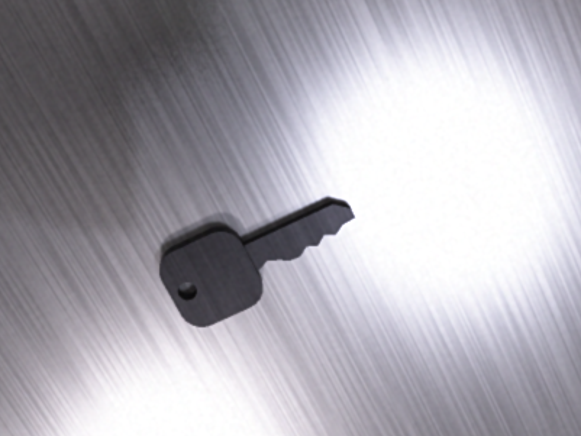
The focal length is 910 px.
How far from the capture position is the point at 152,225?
0.184 meters

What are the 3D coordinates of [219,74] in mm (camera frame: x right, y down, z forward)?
(-14, -27, 175)

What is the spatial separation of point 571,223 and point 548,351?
0.029m

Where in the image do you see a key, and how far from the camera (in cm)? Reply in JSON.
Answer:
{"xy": [239, 262], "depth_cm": 18.5}

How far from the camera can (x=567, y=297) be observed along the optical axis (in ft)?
0.646

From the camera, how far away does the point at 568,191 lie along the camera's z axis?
0.189 meters

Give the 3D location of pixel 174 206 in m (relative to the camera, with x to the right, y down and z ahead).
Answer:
(-0.023, -0.002, 0.183)

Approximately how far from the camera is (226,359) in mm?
196

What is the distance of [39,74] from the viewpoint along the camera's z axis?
0.172 metres

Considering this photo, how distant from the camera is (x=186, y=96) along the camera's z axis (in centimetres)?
17.5

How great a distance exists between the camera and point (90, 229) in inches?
7.21

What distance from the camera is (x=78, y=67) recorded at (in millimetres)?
172
